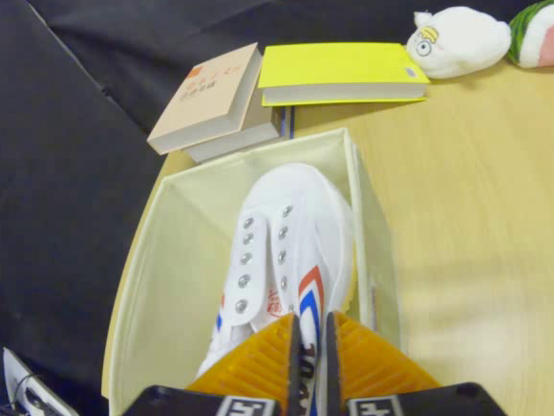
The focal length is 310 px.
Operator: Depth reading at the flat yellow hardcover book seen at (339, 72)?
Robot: Around 41.9 centimeters.
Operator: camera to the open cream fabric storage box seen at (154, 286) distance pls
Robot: Around 26.3 centimeters.
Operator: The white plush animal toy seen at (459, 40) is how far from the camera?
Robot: Around 34.5 centimeters.
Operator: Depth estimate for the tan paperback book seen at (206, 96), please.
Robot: Around 46.4 centimeters.
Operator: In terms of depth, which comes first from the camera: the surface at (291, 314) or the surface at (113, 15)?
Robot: The surface at (291, 314).
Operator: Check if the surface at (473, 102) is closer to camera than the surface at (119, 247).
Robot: Yes.
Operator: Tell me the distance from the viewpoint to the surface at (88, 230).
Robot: Around 78.5 centimeters.
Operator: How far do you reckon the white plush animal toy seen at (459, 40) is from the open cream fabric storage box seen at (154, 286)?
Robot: Around 55.3 centimeters.
